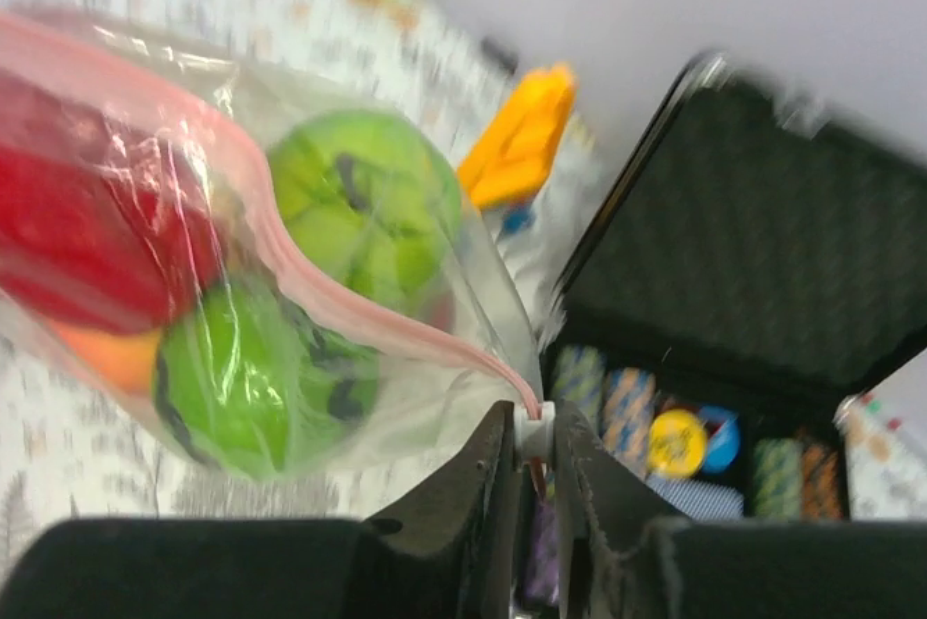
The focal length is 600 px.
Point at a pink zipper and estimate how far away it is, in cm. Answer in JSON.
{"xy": [71, 68], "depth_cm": 14.1}
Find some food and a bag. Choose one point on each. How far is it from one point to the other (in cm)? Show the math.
Food: pixel (264, 388), depth ≈ 18.8 cm
Bag: pixel (214, 235), depth ≈ 16.4 cm
Difference in the image plane ≈ 4.4 cm
Depth difference = 18.8 - 16.4 = 2.4 cm
Total distance = sqrt(difference in the image plane^2 + depth difference^2) = sqrt(4.4^2 + 2.4^2) = 5.0 cm
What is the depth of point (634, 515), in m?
0.08
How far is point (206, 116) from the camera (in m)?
0.15
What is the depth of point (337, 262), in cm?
16.1
